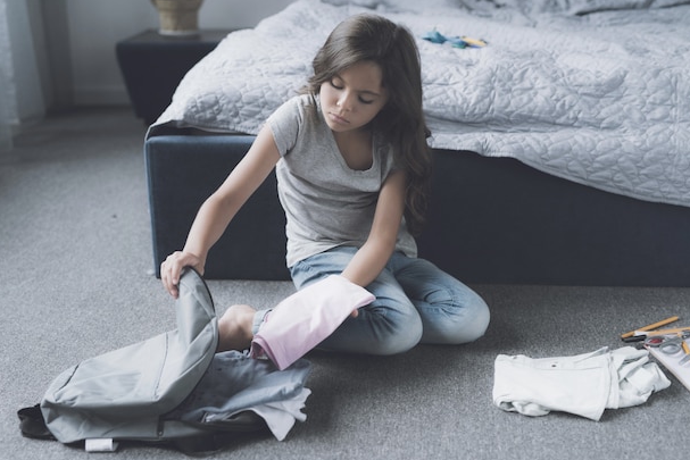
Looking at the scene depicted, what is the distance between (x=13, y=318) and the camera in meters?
1.45

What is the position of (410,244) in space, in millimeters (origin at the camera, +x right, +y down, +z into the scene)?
(131, 29, 1463)

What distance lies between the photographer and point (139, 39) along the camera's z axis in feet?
9.34

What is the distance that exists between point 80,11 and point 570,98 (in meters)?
2.40

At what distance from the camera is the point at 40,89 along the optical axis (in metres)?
2.92

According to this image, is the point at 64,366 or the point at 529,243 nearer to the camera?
the point at 64,366

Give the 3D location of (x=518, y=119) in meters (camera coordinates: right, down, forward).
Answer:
(0.36, -0.23, 1.54)

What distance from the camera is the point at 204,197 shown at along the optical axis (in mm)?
1552

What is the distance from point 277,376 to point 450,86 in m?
0.74

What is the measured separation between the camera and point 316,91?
1.31m

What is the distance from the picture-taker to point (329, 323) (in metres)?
1.18

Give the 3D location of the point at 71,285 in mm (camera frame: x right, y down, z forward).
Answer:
(-597, 121, 1600)

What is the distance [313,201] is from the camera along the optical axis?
1.39 meters

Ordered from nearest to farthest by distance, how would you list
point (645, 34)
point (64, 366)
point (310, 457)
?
point (310, 457), point (64, 366), point (645, 34)

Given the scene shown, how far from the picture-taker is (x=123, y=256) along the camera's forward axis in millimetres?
1762

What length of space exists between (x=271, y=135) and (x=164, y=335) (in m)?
0.39

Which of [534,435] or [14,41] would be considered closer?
[534,435]

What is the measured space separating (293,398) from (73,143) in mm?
1913

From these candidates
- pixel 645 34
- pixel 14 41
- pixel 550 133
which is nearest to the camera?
pixel 550 133

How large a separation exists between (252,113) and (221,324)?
48 cm

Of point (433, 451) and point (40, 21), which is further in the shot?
point (40, 21)

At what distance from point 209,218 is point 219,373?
0.26 meters

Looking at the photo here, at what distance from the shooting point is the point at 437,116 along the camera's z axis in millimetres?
1527
